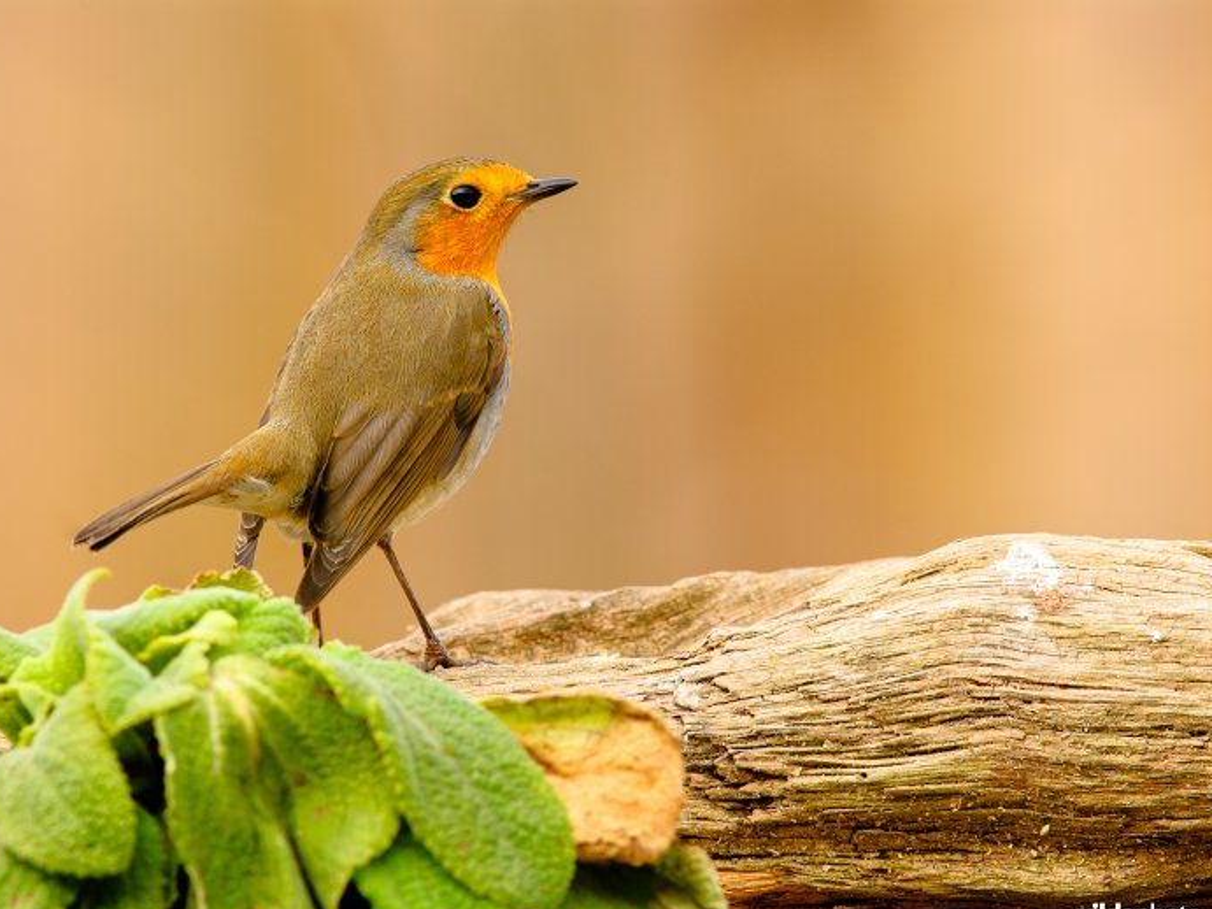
Operator: What's the distance between the bird near (376, 386) and the surface at (1098, 802)? Round it.
Robot: Approx. 18 centimeters.
Operator: how far the surface at (272, 479) from the surface at (314, 732)
Round it.
Robot: Approx. 17 centimeters.
Operator: Please report the distance between the lens and the bird. Round it.
Robot: Approx. 47 centimeters.
Operator: Tell me how far into the scene the surface at (314, 732) sits, measured from the camera. Round it.
Robot: Approx. 28 centimeters.
Operator: I'd like the distance from the camera to the surface at (274, 729). Round it.
Robot: Approx. 28 centimeters.
Operator: Does the surface at (1098, 802) sit beyond the 17 centimeters mark from the camera? Return a boolean.
Robot: True
Operator: Tell me the distance from the camera to the surface at (272, 479). Round it.
Robot: Approx. 45 centimeters.
